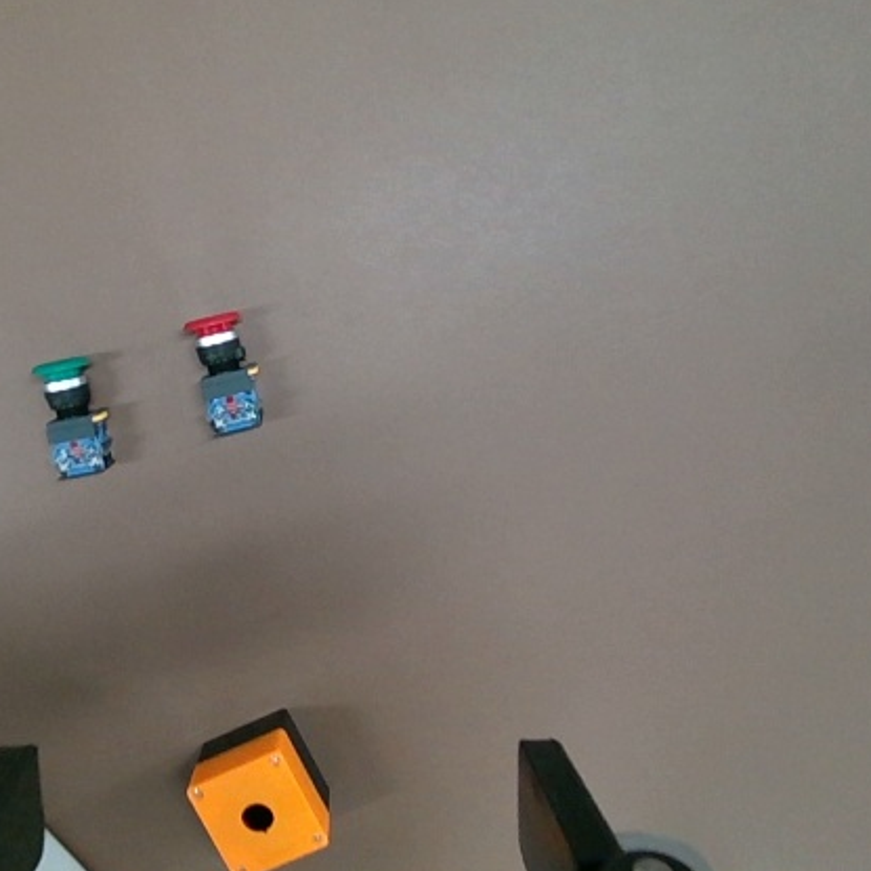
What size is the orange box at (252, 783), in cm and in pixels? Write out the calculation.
Real size ≈ 9.8 cm
Endpoints: (227, 732), (291, 860)
Apparent size = √((291 − 227)² + (860 − 732)²) = 143 px
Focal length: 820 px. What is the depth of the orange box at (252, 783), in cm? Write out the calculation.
Depth = focal length × real size ÷ apparent size = 820 × 9.8 ÷ 143 = 56.2 cm
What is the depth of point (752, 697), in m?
0.599
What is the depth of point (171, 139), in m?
0.534
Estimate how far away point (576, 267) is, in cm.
54.5
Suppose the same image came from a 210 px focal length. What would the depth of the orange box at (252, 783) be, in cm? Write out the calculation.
Depth = focal length × real size ÷ apparent size = 210 × 9.8 ÷ 143 = 14.4 cm
